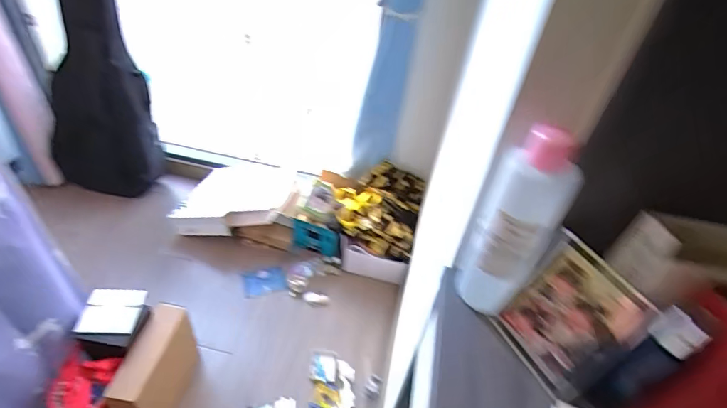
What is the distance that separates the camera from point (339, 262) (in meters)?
1.514

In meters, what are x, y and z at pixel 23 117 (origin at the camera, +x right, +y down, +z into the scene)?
(-1.192, -0.303, 1.463)

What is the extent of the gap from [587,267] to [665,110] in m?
0.194

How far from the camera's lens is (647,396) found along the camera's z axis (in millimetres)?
445

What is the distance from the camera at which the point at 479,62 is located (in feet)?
3.654

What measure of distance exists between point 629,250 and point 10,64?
177.2 centimetres

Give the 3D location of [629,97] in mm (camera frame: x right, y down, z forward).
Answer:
(284, -113, 446)

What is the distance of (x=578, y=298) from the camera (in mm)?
483

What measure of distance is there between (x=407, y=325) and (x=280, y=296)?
45.6 centimetres

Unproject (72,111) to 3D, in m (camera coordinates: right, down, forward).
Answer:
(-1.053, -0.336, 1.510)

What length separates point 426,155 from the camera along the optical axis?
1716mm

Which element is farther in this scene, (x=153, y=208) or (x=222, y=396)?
(x=153, y=208)

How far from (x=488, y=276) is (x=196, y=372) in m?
1.011

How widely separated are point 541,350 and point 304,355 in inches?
37.78

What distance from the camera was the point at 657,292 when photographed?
0.436 m

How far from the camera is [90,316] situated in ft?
3.373

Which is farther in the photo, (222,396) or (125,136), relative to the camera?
(125,136)

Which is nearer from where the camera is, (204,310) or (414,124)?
(204,310)

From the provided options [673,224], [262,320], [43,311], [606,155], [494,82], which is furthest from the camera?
[262,320]

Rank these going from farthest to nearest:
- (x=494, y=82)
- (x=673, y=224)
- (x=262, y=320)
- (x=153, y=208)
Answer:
(x=153, y=208)
(x=262, y=320)
(x=494, y=82)
(x=673, y=224)

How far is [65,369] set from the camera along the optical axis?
979mm

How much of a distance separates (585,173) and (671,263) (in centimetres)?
14.5

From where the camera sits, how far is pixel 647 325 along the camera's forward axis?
42.8 centimetres
